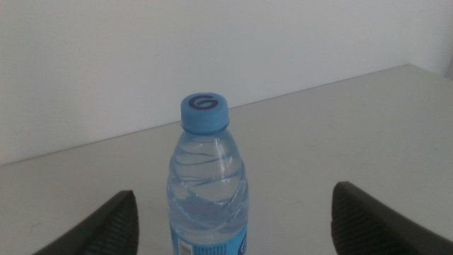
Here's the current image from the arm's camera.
- the blue cap measured width: 0.031 m
